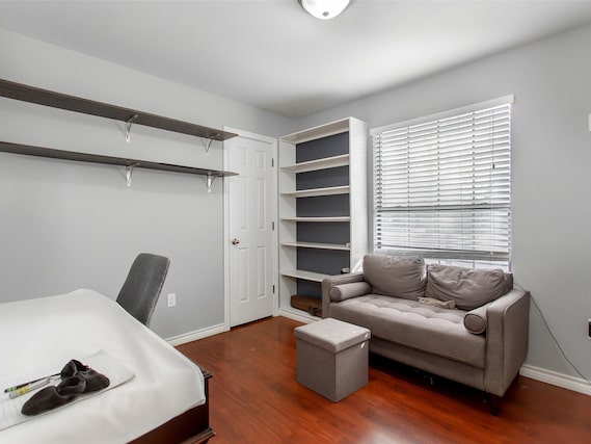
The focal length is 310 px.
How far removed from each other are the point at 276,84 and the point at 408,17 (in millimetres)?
1366

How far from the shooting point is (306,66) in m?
2.69

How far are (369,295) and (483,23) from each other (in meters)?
2.25

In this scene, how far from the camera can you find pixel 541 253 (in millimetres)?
2346

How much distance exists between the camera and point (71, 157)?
7.61 feet

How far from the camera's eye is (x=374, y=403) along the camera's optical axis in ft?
6.66

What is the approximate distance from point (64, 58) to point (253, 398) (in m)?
2.86

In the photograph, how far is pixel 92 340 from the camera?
1.10 metres

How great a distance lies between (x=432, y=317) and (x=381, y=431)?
2.86ft

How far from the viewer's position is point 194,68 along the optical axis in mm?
2708

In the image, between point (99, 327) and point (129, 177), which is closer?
point (99, 327)

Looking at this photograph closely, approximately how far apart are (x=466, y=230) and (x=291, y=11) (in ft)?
7.16

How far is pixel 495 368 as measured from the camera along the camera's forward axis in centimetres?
188

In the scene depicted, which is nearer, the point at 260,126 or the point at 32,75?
the point at 32,75

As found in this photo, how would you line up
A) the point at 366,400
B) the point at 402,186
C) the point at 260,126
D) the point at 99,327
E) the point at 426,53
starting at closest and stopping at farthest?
the point at 99,327
the point at 366,400
the point at 426,53
the point at 402,186
the point at 260,126

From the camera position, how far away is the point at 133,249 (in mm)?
2700

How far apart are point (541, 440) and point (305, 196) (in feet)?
9.55

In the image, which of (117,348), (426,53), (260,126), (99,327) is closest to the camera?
(117,348)

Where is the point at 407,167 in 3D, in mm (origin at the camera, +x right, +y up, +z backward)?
(1096, 527, -3072)

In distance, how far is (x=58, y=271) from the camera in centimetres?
231

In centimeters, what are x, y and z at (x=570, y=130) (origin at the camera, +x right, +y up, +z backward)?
(194, 64, -223)

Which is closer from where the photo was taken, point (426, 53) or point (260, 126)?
point (426, 53)

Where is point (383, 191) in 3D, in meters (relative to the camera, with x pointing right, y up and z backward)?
(0.92, 0.31, -3.26)
